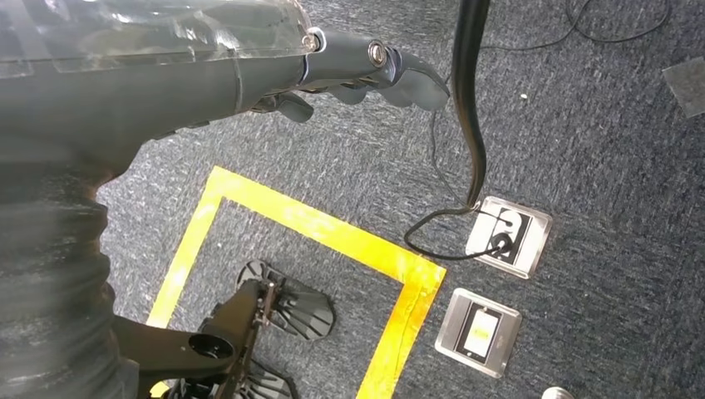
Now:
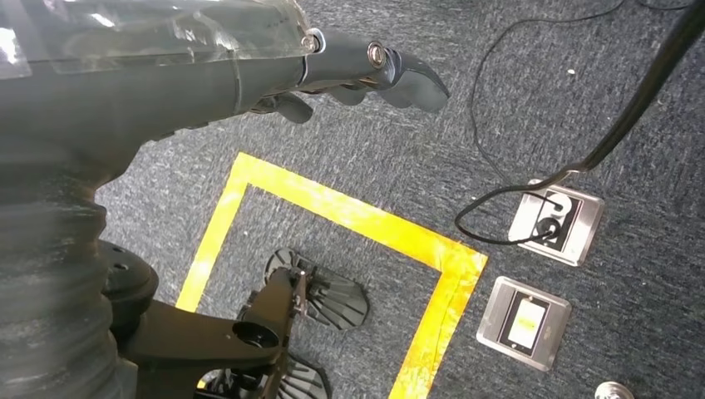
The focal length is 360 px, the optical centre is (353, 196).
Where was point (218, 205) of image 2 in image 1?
[193, 217]
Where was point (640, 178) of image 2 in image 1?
[584, 196]
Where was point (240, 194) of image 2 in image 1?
[215, 206]
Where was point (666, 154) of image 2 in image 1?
[606, 174]
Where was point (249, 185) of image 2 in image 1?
[224, 198]
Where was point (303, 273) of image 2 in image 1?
[272, 285]
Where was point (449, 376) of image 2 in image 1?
[409, 384]
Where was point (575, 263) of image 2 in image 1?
[526, 276]
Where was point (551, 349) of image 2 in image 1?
[503, 357]
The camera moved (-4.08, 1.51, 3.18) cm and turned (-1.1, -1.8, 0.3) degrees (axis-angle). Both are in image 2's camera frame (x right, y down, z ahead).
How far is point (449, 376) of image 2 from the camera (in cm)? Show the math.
In image 1: (409, 384)
Lens distortion: small
Corrected for the turn = (409, 384) rotated by (1.1, 1.8, -0.3) degrees = (421, 376)
Parallax in x = 421 − 449 = -28 px
Pixels from centre = 421 − 353 = 68 px
Depth = (focal length × move right − pixels from centre × move ahead) / parallax = (360 × (-4.08) − 68 × 3.18) / (-28) = (-1468.8 − 216.24) / (-28) = -1685.04 / (-28) = 60.2 cm
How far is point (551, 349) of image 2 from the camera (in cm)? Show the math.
In image 1: (503, 357)
Lens distortion: small
Corrected for the turn = (503, 357) rotated by (1.1, 1.8, -0.3) degrees = (516, 350)
Parallax in x = 516 − 551 = -35 px
Pixels from centre = 516 − 353 = 163 px
Depth = (focal length × move right − pixels from centre × move ahead) / parallax = (360 × (-4.08) − 163 × 3.18) / (-35) = (-1468.8 − 518.34) / (-35) = -1987.14 / (-35) = 56.8 cm
